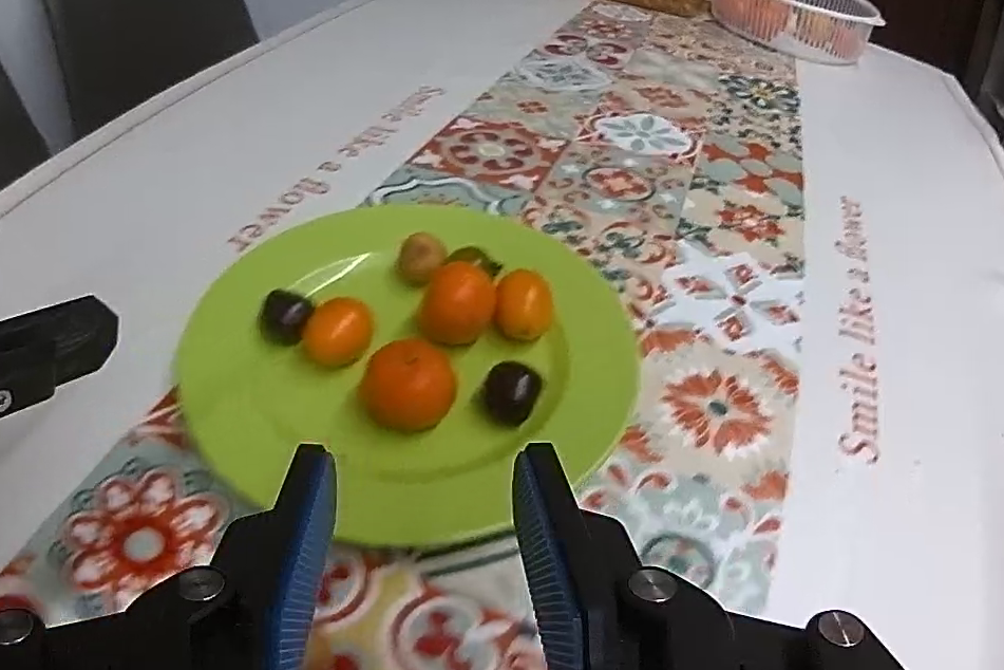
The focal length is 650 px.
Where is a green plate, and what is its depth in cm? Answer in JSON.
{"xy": [253, 395], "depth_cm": 29.3}
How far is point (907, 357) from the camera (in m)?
0.313
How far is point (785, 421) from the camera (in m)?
0.286
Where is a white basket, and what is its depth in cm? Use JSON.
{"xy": [811, 18], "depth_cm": 69.8}
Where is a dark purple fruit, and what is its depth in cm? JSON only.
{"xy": [511, 390], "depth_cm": 27.6}
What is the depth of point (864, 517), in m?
0.239
